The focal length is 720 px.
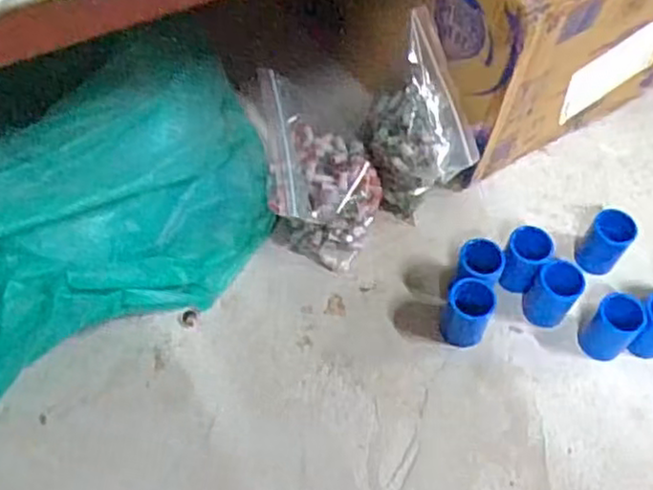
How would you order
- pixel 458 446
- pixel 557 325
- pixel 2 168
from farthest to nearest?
1. pixel 557 325
2. pixel 458 446
3. pixel 2 168

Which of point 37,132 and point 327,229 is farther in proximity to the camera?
point 327,229

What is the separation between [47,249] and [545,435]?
1.342ft

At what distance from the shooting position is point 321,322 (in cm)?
61.7

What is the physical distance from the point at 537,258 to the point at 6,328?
41.7 cm

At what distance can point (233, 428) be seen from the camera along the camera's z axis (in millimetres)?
571

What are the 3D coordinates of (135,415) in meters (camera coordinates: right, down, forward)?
(-0.150, 0.134, 0.568)

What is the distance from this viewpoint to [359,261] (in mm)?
642

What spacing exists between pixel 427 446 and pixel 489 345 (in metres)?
0.105

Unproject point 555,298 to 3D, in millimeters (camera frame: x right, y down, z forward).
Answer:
(193, 45, 599)

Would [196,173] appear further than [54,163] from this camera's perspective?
Yes

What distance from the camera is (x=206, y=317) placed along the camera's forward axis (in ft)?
2.004

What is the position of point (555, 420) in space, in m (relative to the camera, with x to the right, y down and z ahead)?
(0.187, 0.143, 0.578)

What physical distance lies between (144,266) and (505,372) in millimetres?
310

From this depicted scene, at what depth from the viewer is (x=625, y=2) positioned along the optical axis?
1.920 feet

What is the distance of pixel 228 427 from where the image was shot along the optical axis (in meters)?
0.571

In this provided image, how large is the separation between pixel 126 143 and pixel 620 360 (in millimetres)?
447

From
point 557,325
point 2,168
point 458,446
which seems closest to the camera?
point 2,168

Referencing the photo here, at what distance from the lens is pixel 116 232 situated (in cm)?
56.5

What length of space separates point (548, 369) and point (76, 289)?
1.265ft

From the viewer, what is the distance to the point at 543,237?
0.601 m

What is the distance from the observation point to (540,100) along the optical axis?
0.632 m

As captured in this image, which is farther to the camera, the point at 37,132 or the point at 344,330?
the point at 344,330
